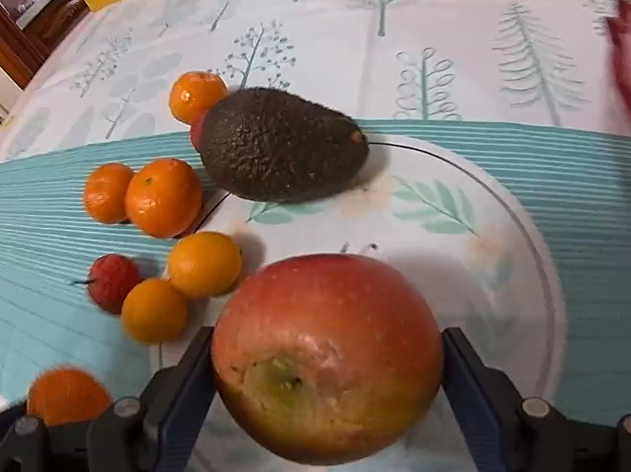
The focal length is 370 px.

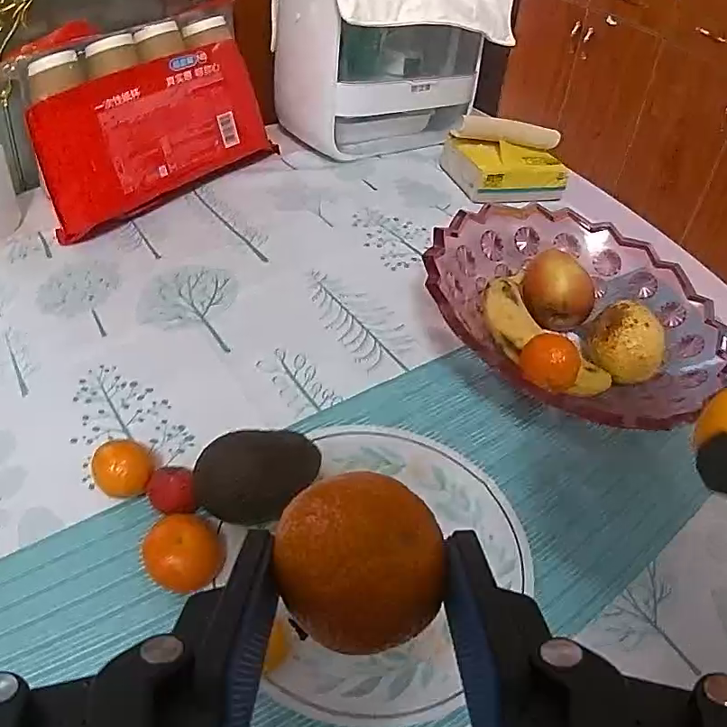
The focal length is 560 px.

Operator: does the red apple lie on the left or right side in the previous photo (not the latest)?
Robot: Left.
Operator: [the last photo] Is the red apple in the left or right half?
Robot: Left.
